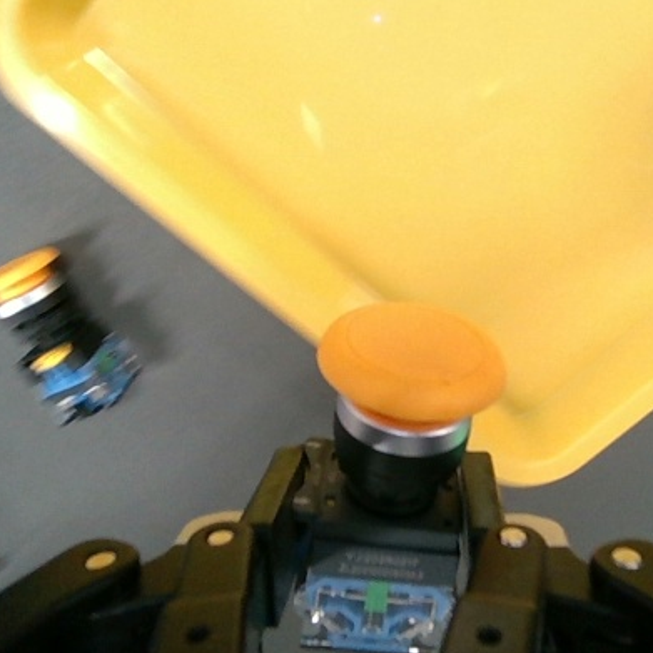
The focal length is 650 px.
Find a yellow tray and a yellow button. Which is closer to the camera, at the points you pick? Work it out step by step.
Yellow tray: pixel (580, 107), depth ≈ 29.0 cm
Yellow button: pixel (413, 364), depth ≈ 12.9 cm
Comparison: 12.9 < 29.0
Closer: yellow button
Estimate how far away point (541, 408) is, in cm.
34.7
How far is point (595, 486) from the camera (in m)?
0.376
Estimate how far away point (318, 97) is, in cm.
28.5
